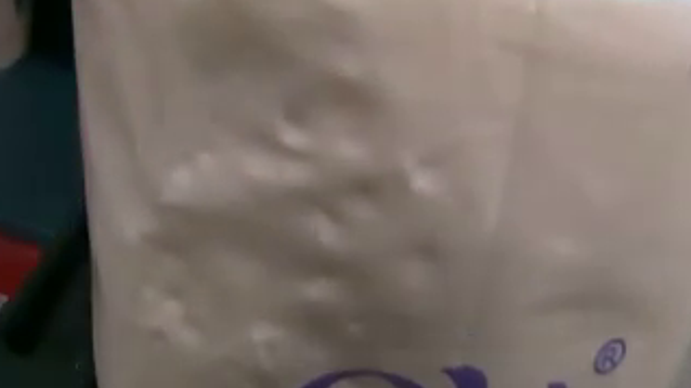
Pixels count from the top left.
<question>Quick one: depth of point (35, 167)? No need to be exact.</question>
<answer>It's 42 cm away.</answer>
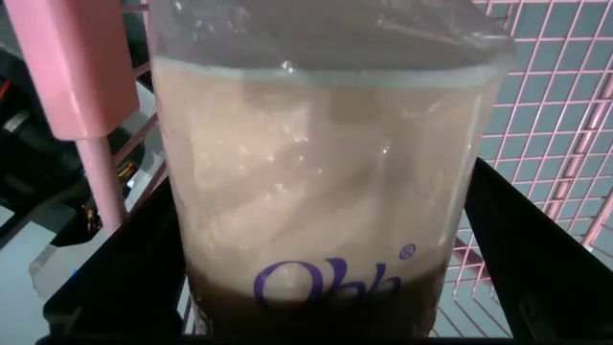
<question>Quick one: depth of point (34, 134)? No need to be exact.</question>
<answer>It's 62 cm away.</answer>
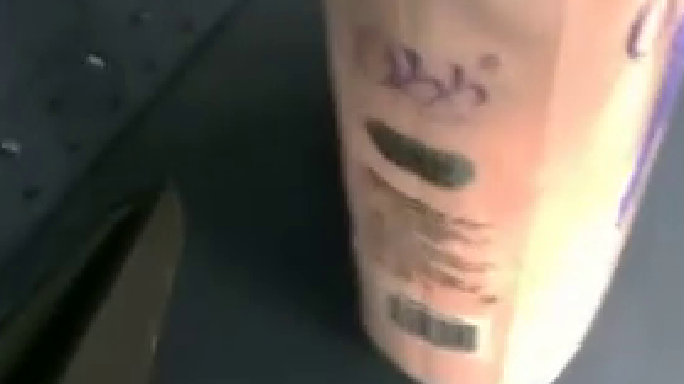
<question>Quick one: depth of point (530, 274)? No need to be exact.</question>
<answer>It's 20 cm away.</answer>
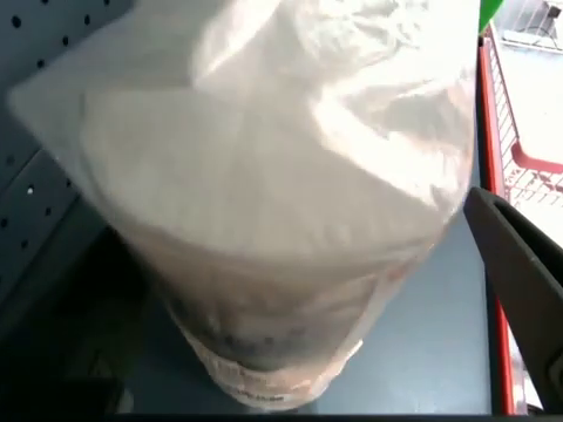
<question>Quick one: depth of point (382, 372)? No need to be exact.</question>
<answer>It's 22 cm away.</answer>
